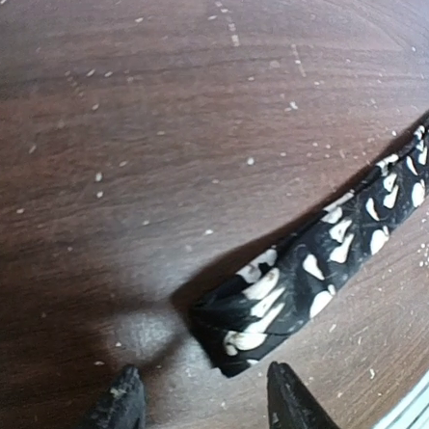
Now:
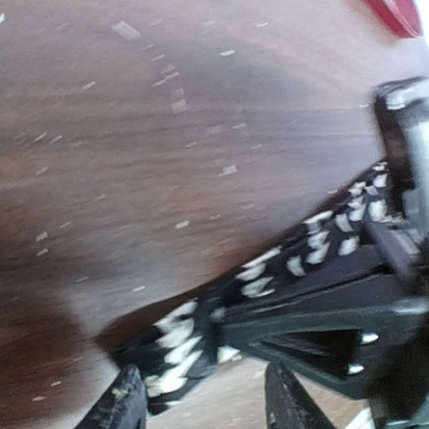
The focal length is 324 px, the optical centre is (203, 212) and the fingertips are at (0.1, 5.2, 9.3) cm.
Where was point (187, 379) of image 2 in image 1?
[268, 335]
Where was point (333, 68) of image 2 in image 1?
[381, 10]
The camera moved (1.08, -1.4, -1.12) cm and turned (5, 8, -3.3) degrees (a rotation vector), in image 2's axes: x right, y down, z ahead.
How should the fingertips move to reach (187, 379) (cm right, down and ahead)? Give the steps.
Same point in image 1: (268, 335)
Lens distortion: too large to triangulate
Estimated depth ≈ 12.8 cm
Right of the camera ≈ -0.7 cm
Down from the camera ≈ 7.2 cm
Offset = (right, down, depth) - fingertips = (-0.7, 7.2, 12.8) - (0.1, 5.2, 9.3) = (-0.8, 2.0, 3.5) cm
Between the fingers? no
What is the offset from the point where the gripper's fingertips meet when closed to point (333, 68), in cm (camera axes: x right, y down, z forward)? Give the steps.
Same point in image 1: (381, 10)
Lens distortion: too large to triangulate
Estimated depth ≈ 23.7 cm
Right of the camera ≈ 10.8 cm
Down from the camera ≈ -11.9 cm
Offset = (right, down, depth) - fingertips = (10.8, -11.9, 23.7) - (0.1, 5.2, 9.3) = (10.7, -17.1, 14.4) cm
Between the fingers? no
